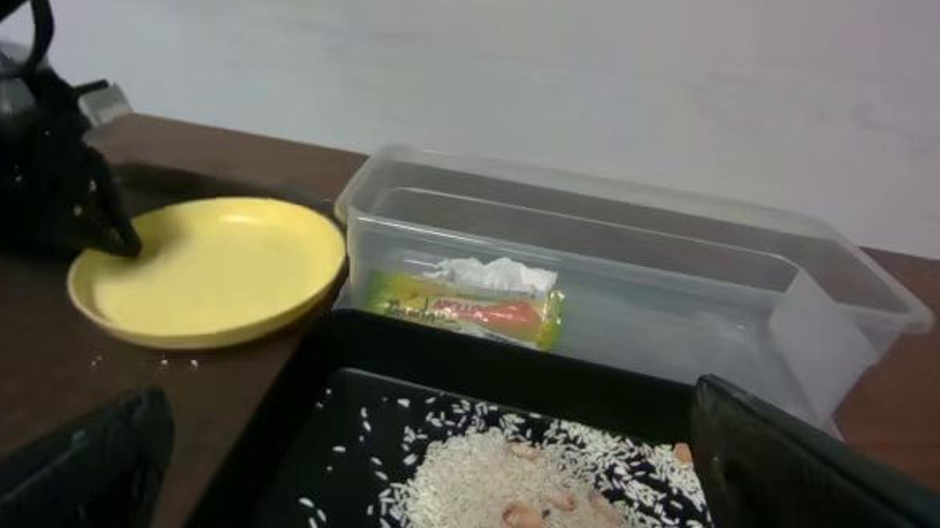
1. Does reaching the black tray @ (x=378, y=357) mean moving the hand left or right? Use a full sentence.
To reach the black tray @ (x=378, y=357), the hand has to go left.
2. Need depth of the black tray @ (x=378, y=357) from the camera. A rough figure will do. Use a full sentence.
The black tray @ (x=378, y=357) has a depth from the camera of 32 cm.
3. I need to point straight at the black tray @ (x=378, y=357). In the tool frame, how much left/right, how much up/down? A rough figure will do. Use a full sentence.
To line the gripper up with the black tray @ (x=378, y=357) in its own frame, it should move 3 cm to the left and 13 cm down.
